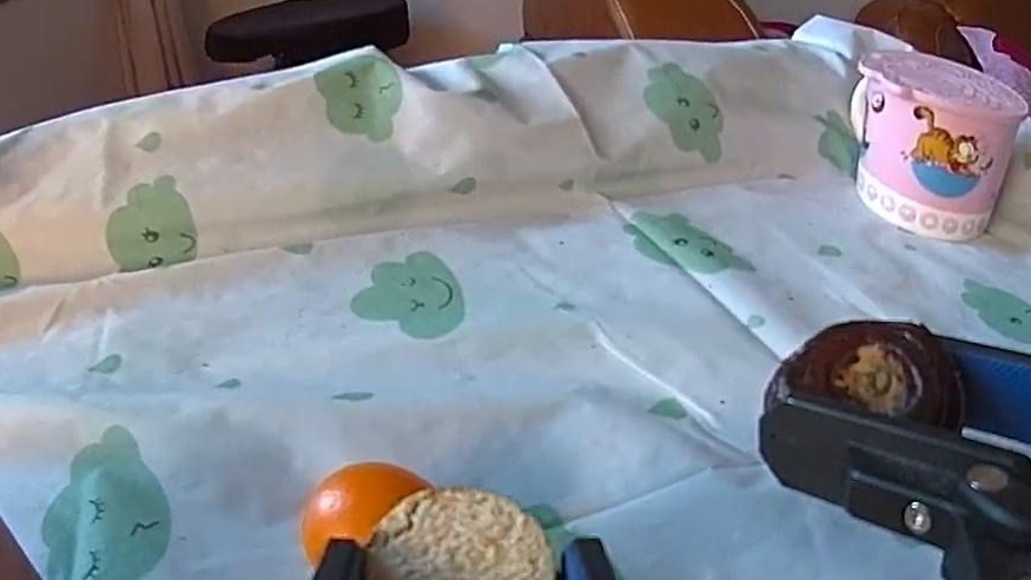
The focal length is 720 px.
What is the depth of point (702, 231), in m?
0.320
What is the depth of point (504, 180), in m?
0.337
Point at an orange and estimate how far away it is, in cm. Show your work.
Location: (349, 505)
Edge pixels: (303, 546), (396, 466)
Size in the image = √((396 - 303)² + (546 - 466)²) = 123 px
Real size ≈ 2.9 cm
Depth = focal length · real size / size in the image = 720 · 2.9 / 123 = 17.0 cm
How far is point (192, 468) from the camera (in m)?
0.205
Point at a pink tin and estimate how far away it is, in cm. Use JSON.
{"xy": [938, 126], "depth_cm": 28.8}
